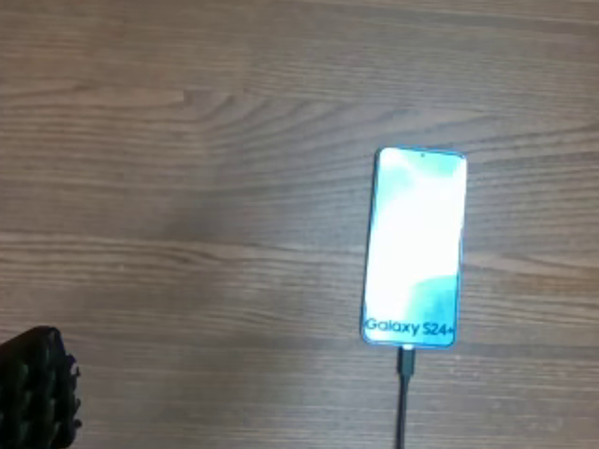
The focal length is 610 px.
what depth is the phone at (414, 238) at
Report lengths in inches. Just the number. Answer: 19.5
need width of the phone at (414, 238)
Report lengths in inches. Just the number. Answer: 3.0
